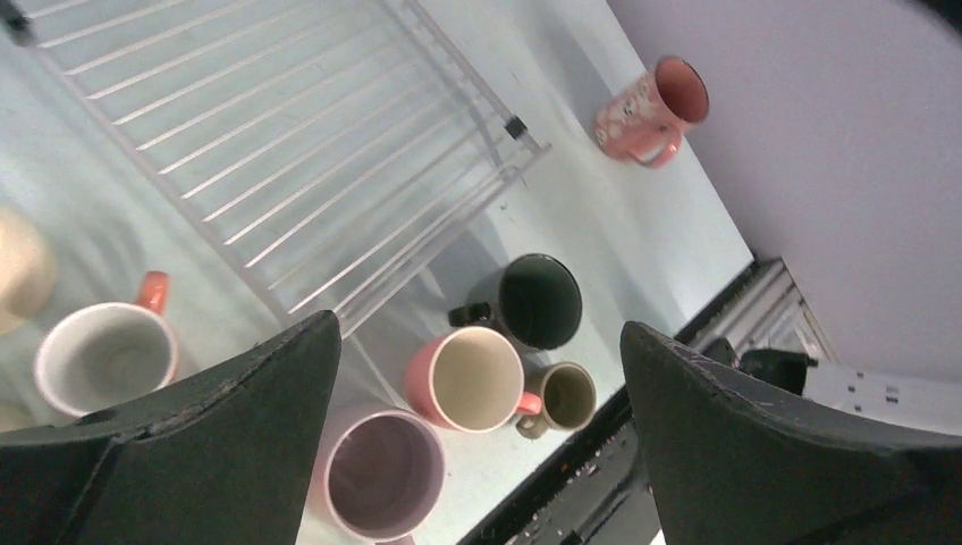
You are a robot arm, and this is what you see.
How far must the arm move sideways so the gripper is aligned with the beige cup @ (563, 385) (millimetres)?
Around 83 mm to the right.
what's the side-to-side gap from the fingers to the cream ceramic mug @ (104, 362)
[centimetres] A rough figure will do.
27 cm to the left to line up with the cream ceramic mug @ (104, 362).
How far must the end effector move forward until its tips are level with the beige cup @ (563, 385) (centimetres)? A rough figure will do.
Close to 15 cm.
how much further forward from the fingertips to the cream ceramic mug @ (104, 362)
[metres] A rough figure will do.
Roughly 0.09 m.
